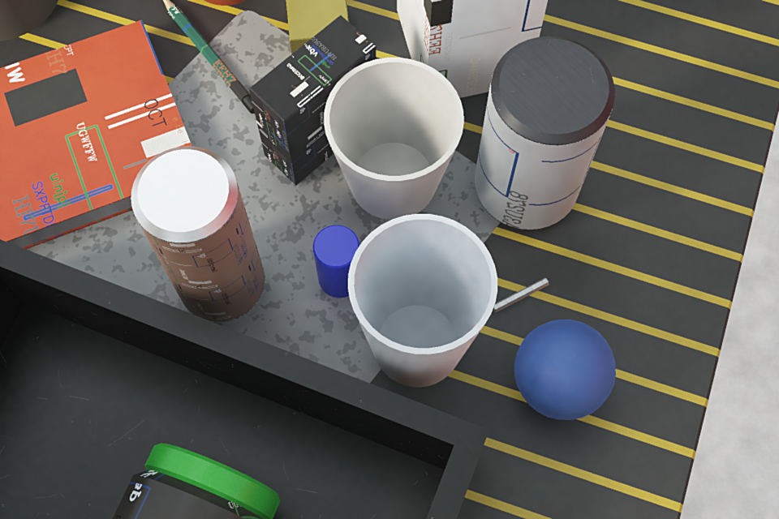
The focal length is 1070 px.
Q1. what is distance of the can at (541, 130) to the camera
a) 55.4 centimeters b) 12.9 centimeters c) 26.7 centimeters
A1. a

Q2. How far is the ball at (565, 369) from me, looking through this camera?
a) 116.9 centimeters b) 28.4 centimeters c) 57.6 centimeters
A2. c

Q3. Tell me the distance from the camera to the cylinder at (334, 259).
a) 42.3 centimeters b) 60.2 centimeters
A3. b

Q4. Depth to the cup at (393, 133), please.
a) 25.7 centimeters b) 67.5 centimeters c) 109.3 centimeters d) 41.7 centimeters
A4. b

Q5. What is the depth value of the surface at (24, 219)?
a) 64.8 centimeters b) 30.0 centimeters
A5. a

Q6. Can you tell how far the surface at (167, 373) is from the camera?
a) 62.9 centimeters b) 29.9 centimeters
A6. a

